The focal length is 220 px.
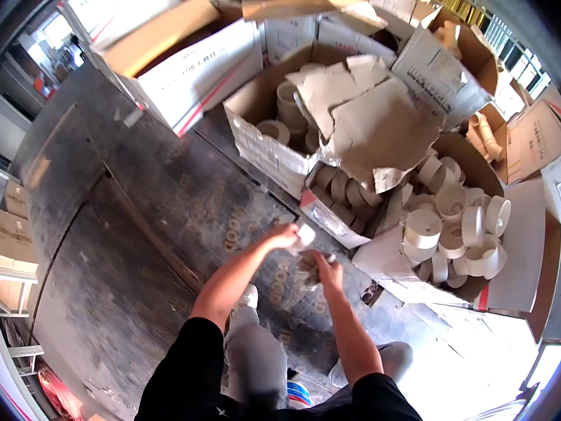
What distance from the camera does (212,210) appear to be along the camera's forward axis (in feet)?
2.923

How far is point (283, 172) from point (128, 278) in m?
0.862

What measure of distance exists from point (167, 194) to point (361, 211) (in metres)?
0.836

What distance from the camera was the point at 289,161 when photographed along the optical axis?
2.046 ft

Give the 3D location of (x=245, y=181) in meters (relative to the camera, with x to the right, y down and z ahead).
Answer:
(-0.154, -0.125, 0.926)

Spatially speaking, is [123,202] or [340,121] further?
[123,202]

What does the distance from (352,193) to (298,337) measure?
587 millimetres

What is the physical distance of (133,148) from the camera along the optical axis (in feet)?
3.190

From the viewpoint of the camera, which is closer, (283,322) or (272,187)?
(283,322)

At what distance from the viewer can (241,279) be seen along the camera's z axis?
432 millimetres

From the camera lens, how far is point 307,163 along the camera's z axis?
57.9cm

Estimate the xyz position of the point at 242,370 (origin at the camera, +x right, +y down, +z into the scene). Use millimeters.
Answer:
(-69, 311, 328)

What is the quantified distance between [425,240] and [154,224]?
1056 mm

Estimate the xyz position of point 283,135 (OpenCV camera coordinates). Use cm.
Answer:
(1.5, -30.5, 84.0)

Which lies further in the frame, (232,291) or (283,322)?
(283,322)

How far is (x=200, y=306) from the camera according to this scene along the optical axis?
357 mm

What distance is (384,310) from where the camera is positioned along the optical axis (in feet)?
2.495

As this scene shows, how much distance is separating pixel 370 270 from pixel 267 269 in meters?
0.401

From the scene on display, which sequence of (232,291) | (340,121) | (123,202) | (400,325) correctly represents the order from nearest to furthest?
1. (232,291)
2. (340,121)
3. (400,325)
4. (123,202)

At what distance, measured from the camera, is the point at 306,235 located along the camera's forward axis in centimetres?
66.9

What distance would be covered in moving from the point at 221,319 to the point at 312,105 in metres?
0.564

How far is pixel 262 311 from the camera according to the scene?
2.585 feet

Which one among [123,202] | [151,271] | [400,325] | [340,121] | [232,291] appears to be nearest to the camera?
[232,291]
